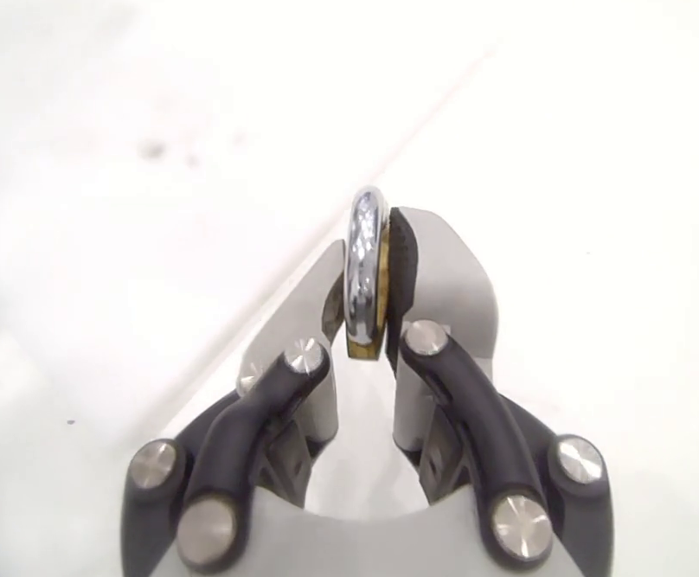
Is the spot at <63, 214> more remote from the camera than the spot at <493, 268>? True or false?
True
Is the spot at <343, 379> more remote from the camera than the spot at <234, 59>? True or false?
False
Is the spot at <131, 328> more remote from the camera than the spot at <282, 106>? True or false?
False
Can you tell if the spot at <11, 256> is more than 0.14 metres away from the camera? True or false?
True
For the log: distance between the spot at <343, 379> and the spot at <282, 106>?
0.160 metres or so.
